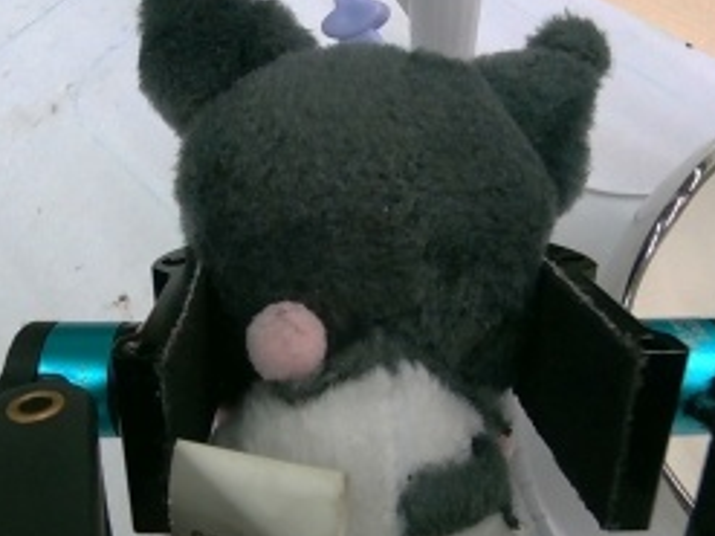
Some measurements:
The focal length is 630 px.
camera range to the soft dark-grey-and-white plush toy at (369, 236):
8.1 cm
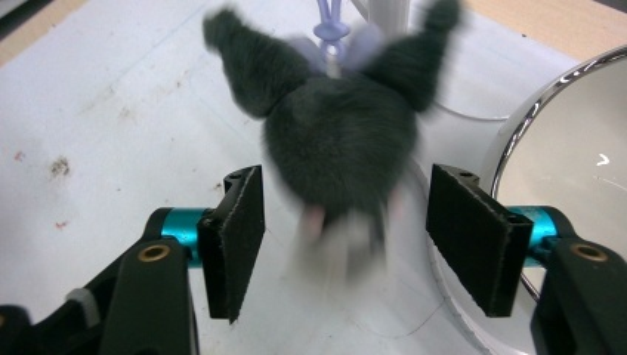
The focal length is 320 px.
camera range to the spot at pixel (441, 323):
18.2 cm
